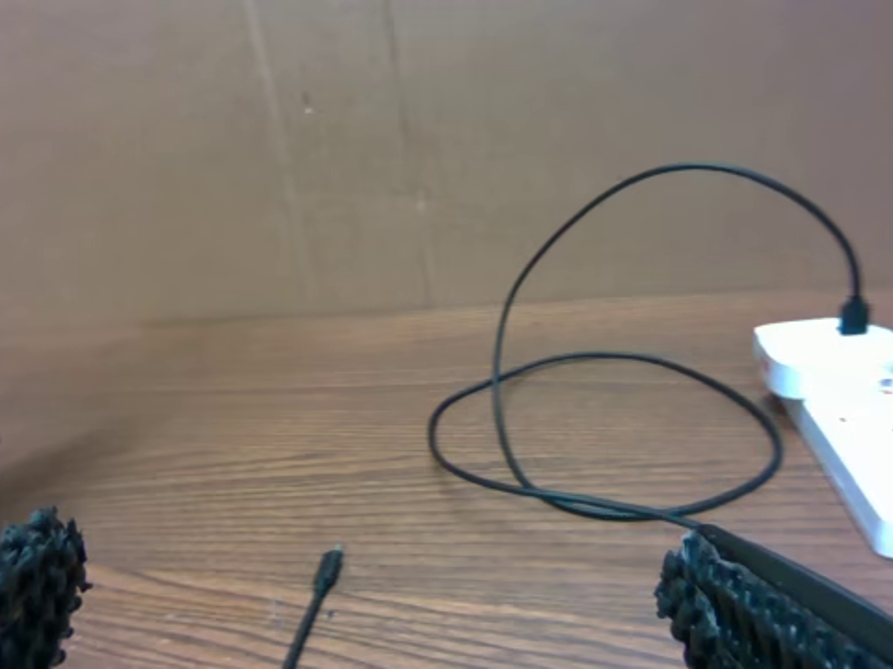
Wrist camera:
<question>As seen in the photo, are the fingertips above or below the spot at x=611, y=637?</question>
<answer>Above.</answer>
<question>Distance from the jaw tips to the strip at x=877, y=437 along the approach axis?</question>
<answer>Roughly 19.8 cm.</answer>
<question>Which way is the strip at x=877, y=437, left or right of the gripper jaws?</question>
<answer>Right.</answer>
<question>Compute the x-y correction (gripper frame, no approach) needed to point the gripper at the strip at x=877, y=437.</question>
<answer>26.0 cm right; 11.3 cm down.</answer>
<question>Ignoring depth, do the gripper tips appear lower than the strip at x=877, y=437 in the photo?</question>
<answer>Yes.</answer>
